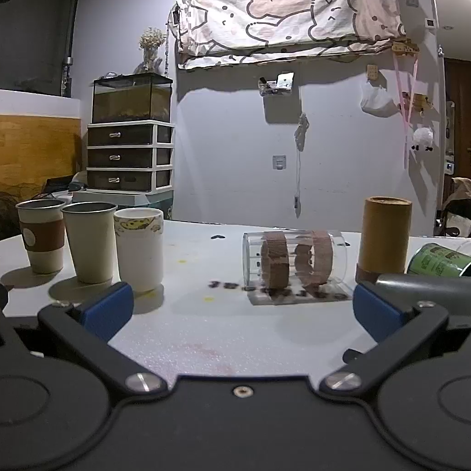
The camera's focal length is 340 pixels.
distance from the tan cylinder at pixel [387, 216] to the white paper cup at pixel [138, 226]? Straight line: 32.3 cm.
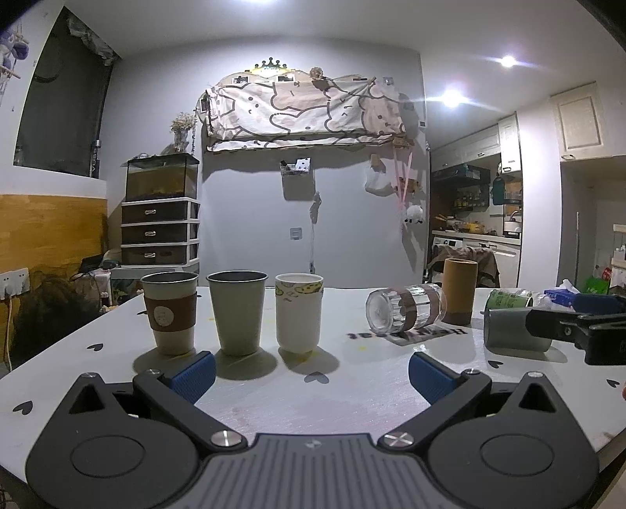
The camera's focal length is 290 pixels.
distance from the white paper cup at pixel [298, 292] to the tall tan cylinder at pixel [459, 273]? Straight line: 33.0 cm.
